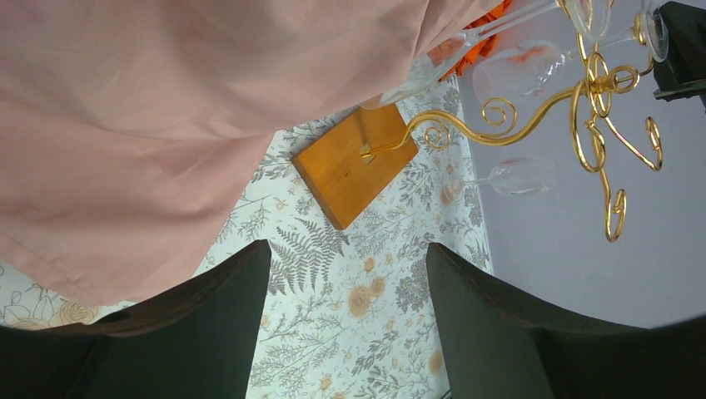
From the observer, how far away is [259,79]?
0.208 m

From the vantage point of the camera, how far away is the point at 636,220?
62.9cm

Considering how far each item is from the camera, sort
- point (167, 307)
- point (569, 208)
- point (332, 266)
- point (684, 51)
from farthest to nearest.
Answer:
point (569, 208) > point (332, 266) > point (684, 51) > point (167, 307)

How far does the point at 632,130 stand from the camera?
606mm

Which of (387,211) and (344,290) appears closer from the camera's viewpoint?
(344,290)

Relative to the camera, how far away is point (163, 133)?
26.6cm

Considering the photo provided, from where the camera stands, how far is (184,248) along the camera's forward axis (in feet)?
1.109

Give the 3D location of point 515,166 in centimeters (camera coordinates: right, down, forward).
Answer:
(33.8, -7.7, 74.8)

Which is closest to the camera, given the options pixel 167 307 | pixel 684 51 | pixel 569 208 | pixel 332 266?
pixel 167 307

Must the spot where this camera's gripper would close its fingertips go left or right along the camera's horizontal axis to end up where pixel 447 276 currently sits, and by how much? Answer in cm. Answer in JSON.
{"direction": "right", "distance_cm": 3.3}

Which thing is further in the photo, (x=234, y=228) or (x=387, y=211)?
(x=387, y=211)

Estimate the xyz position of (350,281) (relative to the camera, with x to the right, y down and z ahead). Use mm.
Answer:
(-7, 113, 518)

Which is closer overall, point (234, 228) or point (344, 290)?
point (234, 228)

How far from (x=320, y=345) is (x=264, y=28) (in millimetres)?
422

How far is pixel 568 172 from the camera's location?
69.2 cm

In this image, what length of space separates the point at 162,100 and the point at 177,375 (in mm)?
212

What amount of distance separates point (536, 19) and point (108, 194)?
76.0 centimetres

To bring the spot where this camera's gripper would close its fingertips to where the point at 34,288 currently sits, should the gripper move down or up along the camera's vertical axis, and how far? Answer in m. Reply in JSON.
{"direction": "down", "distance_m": 0.053}

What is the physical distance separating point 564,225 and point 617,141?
7.24 inches

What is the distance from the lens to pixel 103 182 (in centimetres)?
29.1

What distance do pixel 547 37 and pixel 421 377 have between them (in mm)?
665

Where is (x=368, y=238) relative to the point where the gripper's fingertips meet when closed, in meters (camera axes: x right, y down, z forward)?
(0.023, 0.034, 0.397)

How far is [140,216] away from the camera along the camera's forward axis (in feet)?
1.005

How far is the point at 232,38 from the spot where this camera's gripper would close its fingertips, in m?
0.108

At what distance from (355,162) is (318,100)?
0.275 m

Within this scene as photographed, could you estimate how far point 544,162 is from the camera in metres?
0.720

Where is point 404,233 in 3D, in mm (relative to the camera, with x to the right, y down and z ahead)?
(82, 50, 600)
